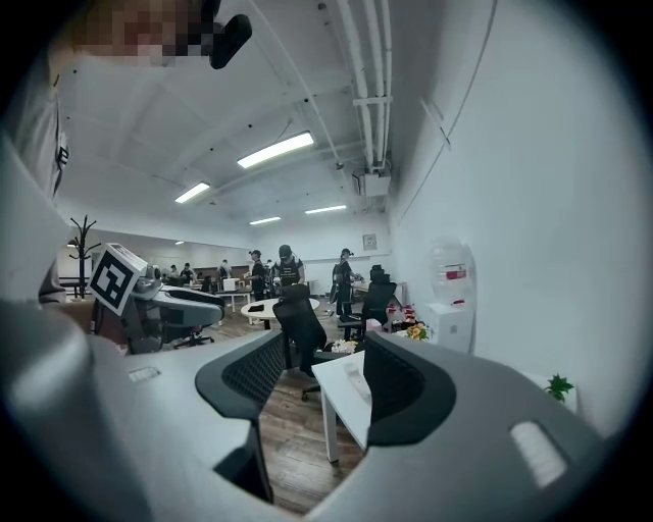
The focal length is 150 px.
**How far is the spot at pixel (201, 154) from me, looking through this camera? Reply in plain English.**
The depth of the spot at pixel (201, 154) is 2.348 meters.

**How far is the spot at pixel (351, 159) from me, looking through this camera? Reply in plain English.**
The depth of the spot at pixel (351, 159) is 2.679 meters.

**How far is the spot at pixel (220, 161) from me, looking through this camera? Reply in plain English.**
The depth of the spot at pixel (220, 161) is 2.701 meters.

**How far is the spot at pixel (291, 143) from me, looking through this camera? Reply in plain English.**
The depth of the spot at pixel (291, 143) is 1.707 meters.

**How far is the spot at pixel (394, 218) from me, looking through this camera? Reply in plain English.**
The depth of the spot at pixel (394, 218) is 3.822 meters.

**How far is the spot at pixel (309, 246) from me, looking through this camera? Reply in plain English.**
The depth of the spot at pixel (309, 246) is 5.690 meters.

